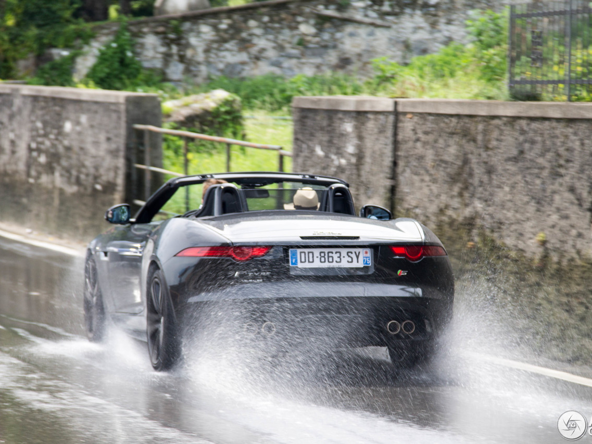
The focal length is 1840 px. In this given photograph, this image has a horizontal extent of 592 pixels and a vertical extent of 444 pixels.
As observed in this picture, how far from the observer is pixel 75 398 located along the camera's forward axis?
1089 cm

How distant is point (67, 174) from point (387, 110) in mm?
12196

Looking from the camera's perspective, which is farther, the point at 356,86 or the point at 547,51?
the point at 356,86

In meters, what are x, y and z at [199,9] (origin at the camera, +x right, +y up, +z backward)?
(-2.64, 5.79, -50.01)

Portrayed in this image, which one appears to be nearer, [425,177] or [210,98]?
[425,177]

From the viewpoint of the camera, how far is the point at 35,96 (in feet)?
104

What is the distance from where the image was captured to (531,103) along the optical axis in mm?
15839

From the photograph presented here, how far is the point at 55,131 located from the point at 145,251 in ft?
59.1

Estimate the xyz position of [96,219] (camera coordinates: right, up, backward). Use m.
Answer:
(-3.12, 0.04, -28.76)

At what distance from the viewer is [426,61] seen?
3774 cm

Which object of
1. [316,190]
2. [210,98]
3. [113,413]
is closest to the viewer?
[113,413]

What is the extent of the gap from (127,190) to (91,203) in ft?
4.62

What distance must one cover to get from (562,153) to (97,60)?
31.5 metres

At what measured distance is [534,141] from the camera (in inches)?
622

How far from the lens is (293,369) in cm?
1194

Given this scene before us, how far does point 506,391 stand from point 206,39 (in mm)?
33827

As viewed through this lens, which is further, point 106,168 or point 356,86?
point 356,86

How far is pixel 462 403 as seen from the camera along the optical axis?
35.8 ft

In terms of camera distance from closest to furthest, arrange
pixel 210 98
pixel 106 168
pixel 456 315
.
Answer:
pixel 456 315, pixel 106 168, pixel 210 98

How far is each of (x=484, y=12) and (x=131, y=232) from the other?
19.7 metres

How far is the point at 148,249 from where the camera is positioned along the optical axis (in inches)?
503

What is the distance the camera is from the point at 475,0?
140 feet

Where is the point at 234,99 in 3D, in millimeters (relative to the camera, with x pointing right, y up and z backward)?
(-1219, 2417, -36097)
